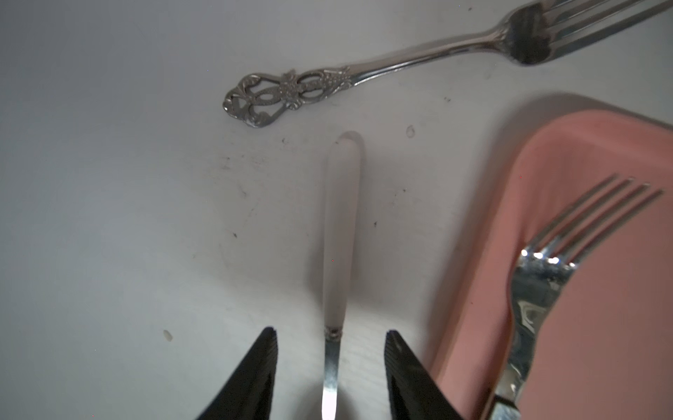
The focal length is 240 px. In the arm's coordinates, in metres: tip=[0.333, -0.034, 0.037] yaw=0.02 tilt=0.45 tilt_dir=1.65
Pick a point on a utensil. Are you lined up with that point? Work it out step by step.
Utensil: pixel (342, 184)
Spot straight below the gripper: (333, 310)
Gap right in the picture ≈ 0.004 m
Gap up in the picture ≈ 0.059 m
Picture right, in the arm's axes = (cos(yaw), sin(yaw)) = (cos(0.02), sin(0.02)) = (1.000, 0.020)
Picture up, in the arm's axes = (-sin(yaw), cos(yaw)) = (-0.020, 1.000)
Move = gap right × picture right + gap up × picture up = 0.004 × (1.000, 0.020) + 0.059 × (-0.020, 1.000) = (0.003, 0.059) m
Goal = tip + move = (0.333, -0.034) + (0.003, 0.059) = (0.336, 0.025) m
Distance to move = √(0.003² + 0.059²) = 0.059 m
Lined up (within 0.02 m)? 0.059 ≥ 0.02, so no
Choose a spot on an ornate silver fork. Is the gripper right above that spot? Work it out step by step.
Ornate silver fork: pixel (548, 28)
Spot straight below the gripper: (333, 310)
Gap right in the picture ≈ 0.103 m
Gap up in the picture ≈ 0.129 m
Picture right, in the arm's axes = (cos(yaw), sin(yaw)) = (cos(0.02), sin(0.02)) = (1.000, 0.020)
Picture up, in the arm's axes = (-sin(yaw), cos(yaw)) = (-0.020, 1.000)
Move = gap right × picture right + gap up × picture up = 0.103 × (1.000, 0.020) + 0.129 × (-0.020, 1.000) = (0.100, 0.131) m
Goal = tip + move = (0.333, -0.034) + (0.100, 0.131) = (0.433, 0.097) m
Distance to move = √(0.100² + 0.131²) = 0.165 m
Lined up (within 0.02 m)? 0.165 ≥ 0.02, so no
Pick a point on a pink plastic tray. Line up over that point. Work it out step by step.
Pink plastic tray: pixel (601, 373)
Spot straight below the gripper: (333, 310)
Gap right in the picture ≈ 0.128 m
Gap up in the picture ≈ -0.027 m
Picture right, in the arm's axes = (cos(yaw), sin(yaw)) = (cos(0.02), sin(0.02)) = (1.000, 0.020)
Picture up, in the arm's axes = (-sin(yaw), cos(yaw)) = (-0.020, 1.000)
Move = gap right × picture right + gap up × picture up = 0.128 × (1.000, 0.020) + (-0.027) × (-0.020, 1.000) = (0.129, -0.024) m
Goal = tip + move = (0.333, -0.034) + (0.129, -0.024) = (0.462, -0.058) m
Distance to move = √(0.129² + (-0.024)²) = 0.131 m
Lined up already (within 0.02 m)? 0.131 ≥ 0.02, so no
